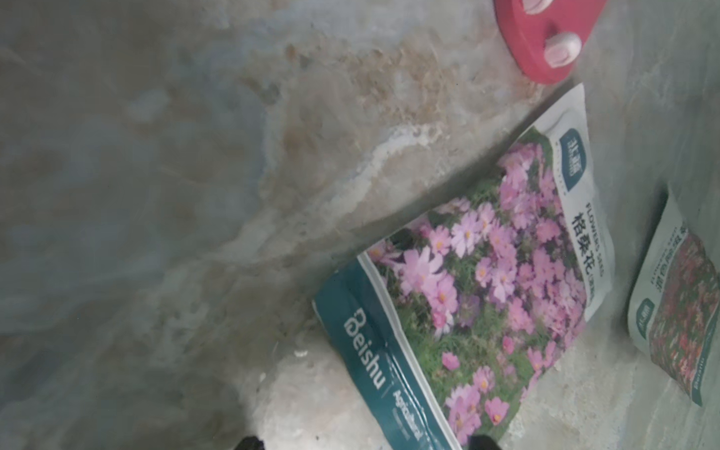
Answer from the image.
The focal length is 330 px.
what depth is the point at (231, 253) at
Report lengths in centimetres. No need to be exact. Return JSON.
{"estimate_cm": 10}
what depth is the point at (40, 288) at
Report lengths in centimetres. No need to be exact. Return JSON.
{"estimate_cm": 8}
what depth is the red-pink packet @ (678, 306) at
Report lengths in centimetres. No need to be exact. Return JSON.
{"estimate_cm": 25}
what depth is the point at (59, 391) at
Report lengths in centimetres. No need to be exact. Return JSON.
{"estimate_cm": 8}
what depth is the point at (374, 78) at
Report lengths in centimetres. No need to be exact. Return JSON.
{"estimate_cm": 12}
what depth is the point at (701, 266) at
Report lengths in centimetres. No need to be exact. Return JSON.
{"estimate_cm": 27}
